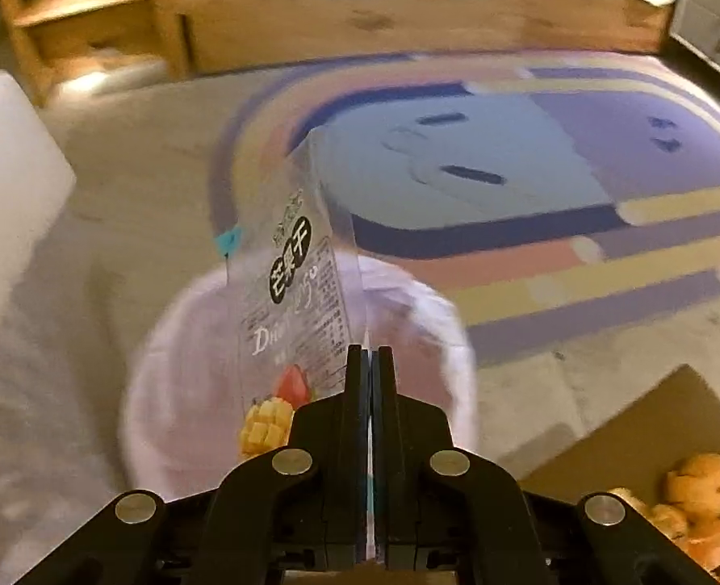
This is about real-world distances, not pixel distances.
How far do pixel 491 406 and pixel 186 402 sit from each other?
1.328 feet

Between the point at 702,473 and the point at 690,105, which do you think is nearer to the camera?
the point at 702,473

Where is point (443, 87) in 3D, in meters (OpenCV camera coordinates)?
(0.207, -0.504, 1.148)

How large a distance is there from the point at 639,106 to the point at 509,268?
76.5 cm

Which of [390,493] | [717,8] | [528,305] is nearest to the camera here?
[390,493]

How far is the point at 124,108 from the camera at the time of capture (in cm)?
113.5

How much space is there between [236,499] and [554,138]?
1.122m

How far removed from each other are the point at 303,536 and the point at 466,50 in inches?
56.34

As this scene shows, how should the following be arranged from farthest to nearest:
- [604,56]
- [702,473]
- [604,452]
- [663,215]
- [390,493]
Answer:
[604,56] → [663,215] → [604,452] → [702,473] → [390,493]

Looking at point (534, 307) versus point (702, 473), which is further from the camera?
point (534, 307)

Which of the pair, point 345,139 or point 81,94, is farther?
point 81,94

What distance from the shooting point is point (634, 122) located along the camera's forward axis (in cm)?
108.2

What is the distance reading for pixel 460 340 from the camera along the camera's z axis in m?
0.383

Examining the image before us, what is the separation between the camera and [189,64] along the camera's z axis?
3.909 feet

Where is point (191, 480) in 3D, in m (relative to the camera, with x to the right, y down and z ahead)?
(-0.131, 0.150, 0.357)

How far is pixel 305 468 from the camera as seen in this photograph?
7.9 cm

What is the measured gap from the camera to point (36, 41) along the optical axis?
3.624 feet

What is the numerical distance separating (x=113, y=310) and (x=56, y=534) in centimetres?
61.7

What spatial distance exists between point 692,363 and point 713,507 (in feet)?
1.758

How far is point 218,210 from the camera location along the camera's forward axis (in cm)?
88.7

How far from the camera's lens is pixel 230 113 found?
3.577 feet

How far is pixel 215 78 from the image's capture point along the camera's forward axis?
1203 mm

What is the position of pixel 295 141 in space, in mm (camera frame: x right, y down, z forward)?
(-138, -317, 1014)
